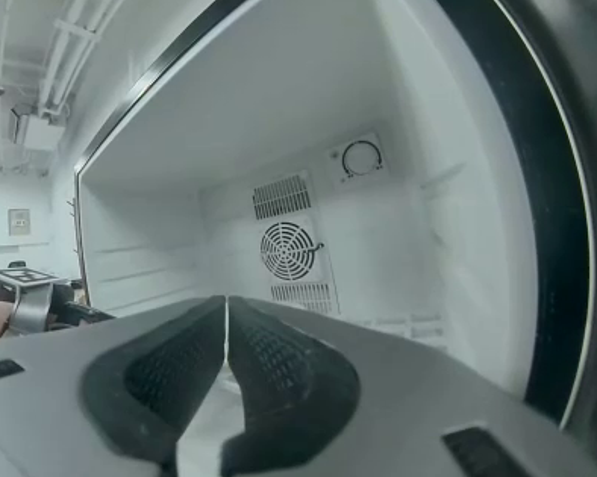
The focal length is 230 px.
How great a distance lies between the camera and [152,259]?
0.305 metres

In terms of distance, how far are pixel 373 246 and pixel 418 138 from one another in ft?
0.503

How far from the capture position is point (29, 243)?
226.6 centimetres

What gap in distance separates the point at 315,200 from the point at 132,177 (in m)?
0.251

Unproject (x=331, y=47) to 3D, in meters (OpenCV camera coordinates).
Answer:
(0.029, -0.118, 0.119)

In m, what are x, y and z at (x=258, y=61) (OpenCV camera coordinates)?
(-0.020, -0.111, 0.117)

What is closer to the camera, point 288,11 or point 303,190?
point 288,11

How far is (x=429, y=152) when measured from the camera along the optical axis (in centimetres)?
13.1

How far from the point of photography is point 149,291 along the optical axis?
0.296 metres

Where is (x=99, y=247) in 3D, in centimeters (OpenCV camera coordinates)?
(-25.4, 2.6, 23.3)

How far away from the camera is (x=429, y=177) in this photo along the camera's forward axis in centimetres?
16.0

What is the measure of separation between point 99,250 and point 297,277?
0.271 m

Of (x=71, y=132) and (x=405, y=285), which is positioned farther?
(x=71, y=132)

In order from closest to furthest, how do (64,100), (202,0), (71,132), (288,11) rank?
(288,11) < (202,0) < (64,100) < (71,132)

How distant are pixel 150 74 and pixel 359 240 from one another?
27.2cm

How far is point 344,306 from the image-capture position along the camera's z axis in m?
0.305

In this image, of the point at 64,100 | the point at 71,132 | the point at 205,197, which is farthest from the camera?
the point at 71,132

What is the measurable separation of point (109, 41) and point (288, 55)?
2.562 m

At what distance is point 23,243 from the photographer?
2.171m

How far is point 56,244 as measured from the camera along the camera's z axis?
2481 millimetres

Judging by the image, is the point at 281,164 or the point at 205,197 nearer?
the point at 281,164

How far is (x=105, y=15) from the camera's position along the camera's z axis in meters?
0.708

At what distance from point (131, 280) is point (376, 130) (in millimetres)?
374
